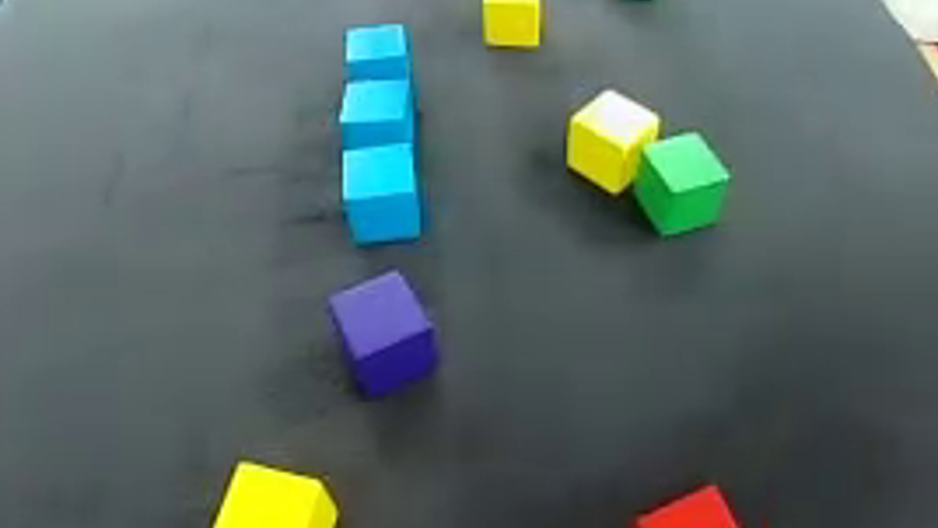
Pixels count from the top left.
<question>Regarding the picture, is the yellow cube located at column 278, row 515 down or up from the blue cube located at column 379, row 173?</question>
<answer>down</answer>
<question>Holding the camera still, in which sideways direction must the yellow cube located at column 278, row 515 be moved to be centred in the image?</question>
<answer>right</answer>
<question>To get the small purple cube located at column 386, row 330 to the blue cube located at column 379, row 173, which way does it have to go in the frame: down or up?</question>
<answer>up</answer>
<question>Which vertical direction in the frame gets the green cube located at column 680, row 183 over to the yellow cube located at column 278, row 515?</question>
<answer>down</answer>
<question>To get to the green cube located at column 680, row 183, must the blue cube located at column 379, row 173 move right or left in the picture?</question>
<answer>right</answer>
